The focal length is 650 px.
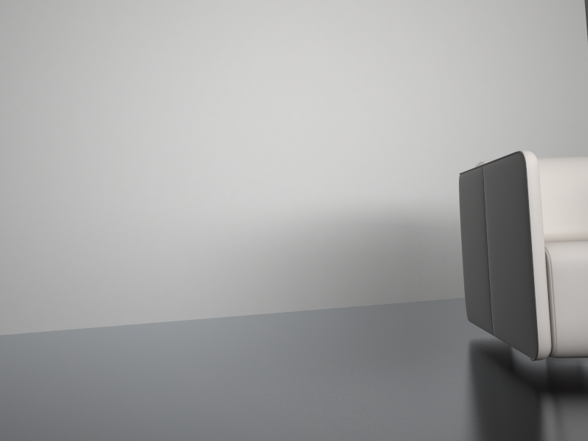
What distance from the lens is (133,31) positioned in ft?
10.8

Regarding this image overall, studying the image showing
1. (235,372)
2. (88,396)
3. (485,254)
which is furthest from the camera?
(485,254)

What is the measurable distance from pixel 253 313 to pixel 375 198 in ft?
3.23

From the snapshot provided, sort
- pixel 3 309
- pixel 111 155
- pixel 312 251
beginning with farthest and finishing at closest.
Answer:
pixel 312 251, pixel 111 155, pixel 3 309

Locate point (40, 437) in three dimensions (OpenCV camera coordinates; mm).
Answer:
(-561, 479, 1494)

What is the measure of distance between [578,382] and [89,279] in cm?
224

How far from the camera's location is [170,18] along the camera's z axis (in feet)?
11.1

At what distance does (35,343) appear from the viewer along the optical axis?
2789 millimetres

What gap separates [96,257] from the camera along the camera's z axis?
127 inches

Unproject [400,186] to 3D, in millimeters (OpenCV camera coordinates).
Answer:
(637, -203, 3894)

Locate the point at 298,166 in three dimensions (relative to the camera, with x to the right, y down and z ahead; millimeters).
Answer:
(25, -306, 3641)

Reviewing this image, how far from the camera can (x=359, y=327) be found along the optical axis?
2.98 metres

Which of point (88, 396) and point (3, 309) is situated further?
point (3, 309)

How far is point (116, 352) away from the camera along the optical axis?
2.53 m

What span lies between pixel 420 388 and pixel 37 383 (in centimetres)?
115

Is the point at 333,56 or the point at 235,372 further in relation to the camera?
the point at 333,56

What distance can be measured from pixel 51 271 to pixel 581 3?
393 centimetres

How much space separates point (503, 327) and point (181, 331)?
1.46 metres

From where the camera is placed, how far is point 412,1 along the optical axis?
3.97 m

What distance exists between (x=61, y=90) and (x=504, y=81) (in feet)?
9.08

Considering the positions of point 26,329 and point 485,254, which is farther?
point 26,329

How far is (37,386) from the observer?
199 cm

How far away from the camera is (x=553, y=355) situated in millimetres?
1915
